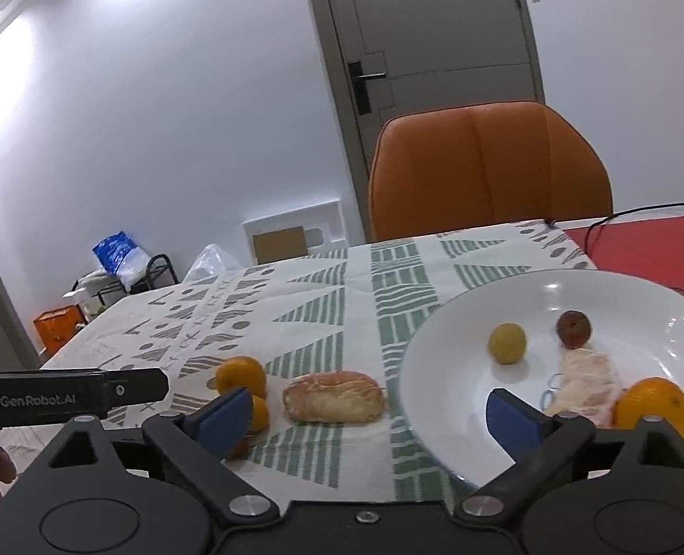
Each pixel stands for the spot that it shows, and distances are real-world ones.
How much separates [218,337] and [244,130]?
4.810 feet

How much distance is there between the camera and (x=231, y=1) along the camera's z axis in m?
1.384

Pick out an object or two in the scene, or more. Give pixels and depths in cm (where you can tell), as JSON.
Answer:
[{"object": "brown fruit", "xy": [573, 329], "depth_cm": 22.6}, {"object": "white plate", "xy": [462, 370], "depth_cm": 23.6}, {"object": "orange", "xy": [653, 408]}, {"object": "yellow fruit", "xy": [507, 343], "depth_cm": 23.4}]

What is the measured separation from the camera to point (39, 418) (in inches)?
4.59

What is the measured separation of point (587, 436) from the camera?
0.230ft

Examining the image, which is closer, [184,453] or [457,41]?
[184,453]

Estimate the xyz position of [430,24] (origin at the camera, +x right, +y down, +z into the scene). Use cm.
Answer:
(34.2, -104.0, 135.4)

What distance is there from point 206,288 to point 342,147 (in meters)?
1.238

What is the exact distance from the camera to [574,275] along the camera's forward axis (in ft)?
0.852

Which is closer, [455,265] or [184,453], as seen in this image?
[184,453]

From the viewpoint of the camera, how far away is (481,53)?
4.509 feet

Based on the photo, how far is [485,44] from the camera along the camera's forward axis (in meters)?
1.356

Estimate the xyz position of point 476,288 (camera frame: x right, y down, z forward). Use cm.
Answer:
(9.7, 0.8, 27.5)

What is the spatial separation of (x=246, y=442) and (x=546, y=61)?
168.2cm

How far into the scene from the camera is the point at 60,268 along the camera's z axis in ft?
6.620

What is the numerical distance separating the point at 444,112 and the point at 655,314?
0.638m

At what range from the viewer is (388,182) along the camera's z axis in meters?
0.671

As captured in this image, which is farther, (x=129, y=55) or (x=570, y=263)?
(x=129, y=55)
